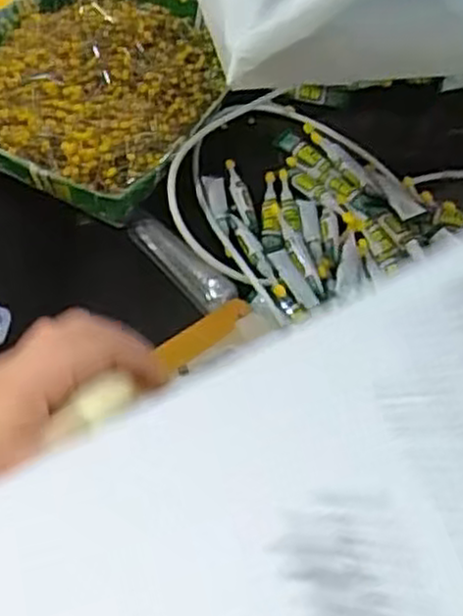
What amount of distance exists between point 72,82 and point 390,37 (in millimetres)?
269

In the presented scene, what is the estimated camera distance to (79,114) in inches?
22.93

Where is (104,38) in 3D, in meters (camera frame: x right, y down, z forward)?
(-0.110, -0.235, 0.655)

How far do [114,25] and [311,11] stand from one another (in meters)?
0.285

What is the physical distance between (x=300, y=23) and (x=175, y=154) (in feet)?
0.577

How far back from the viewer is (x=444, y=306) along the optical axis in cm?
16.1

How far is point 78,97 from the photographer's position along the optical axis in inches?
23.33

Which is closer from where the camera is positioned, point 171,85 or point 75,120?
point 75,120

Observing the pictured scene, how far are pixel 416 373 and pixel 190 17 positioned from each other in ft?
2.034

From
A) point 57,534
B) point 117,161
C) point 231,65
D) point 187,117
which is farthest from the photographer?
point 187,117

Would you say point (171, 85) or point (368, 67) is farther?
point (171, 85)

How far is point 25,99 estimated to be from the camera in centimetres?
59.4

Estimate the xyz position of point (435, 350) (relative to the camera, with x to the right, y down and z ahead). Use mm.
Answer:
(41, 8, 161)

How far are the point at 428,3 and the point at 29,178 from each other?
29.9 cm

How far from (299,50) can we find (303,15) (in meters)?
0.020

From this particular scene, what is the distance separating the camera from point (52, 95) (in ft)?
1.939

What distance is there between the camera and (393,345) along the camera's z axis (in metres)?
0.158

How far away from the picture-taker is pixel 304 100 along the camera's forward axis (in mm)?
675

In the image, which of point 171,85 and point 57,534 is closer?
point 57,534

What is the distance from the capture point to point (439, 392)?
0.164m

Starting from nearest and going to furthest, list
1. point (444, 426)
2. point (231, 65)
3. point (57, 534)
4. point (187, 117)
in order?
point (57, 534) → point (444, 426) → point (231, 65) → point (187, 117)

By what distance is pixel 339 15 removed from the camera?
0.430 metres

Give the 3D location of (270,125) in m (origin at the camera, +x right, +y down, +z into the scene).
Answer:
(0.033, -0.156, 0.658)
